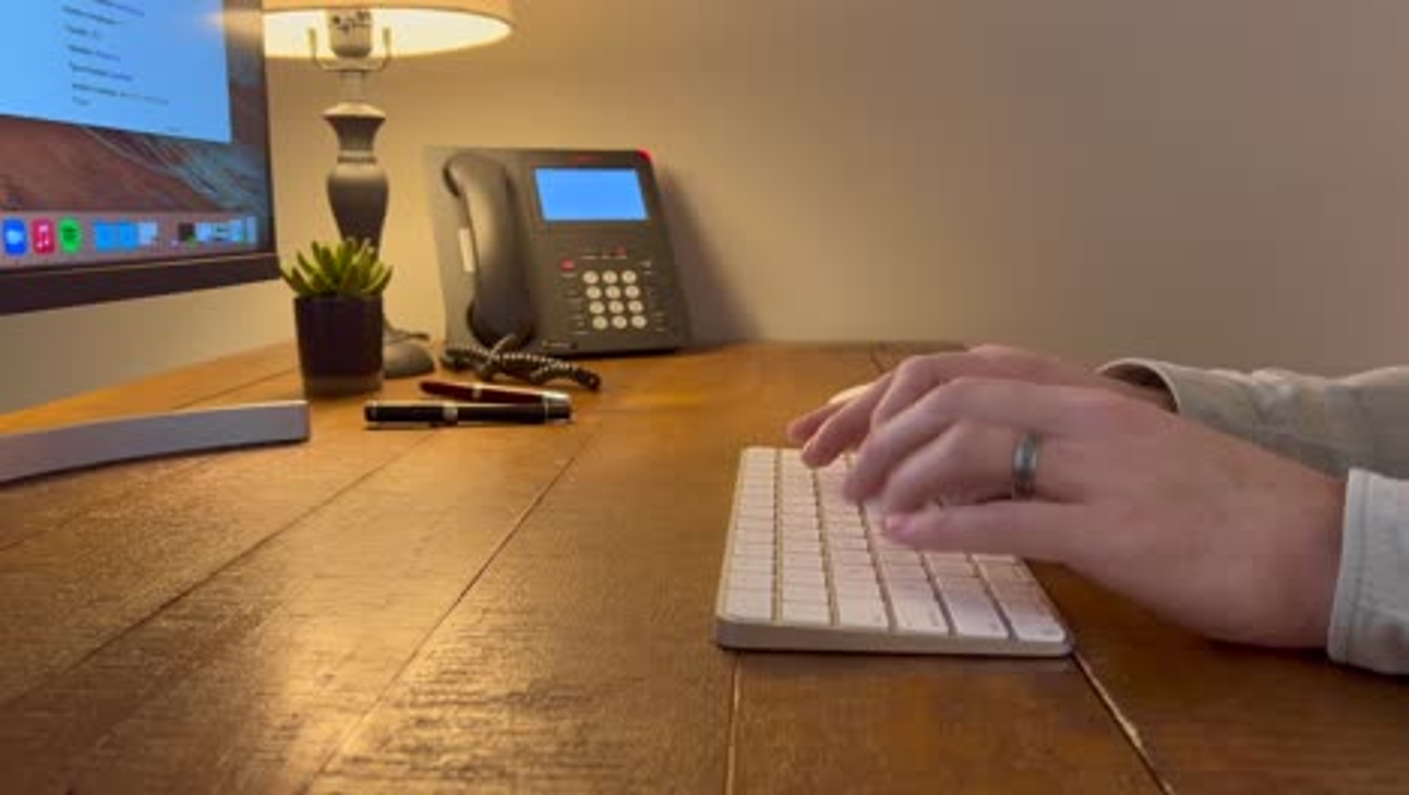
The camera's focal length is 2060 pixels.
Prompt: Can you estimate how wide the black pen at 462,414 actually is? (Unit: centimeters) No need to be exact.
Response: 1cm

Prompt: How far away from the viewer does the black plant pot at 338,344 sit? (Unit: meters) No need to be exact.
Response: 1.33m

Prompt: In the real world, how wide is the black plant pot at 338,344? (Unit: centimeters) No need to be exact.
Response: 6cm

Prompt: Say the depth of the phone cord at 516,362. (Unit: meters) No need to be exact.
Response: 1.41m

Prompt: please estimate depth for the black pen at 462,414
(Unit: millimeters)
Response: 1242mm

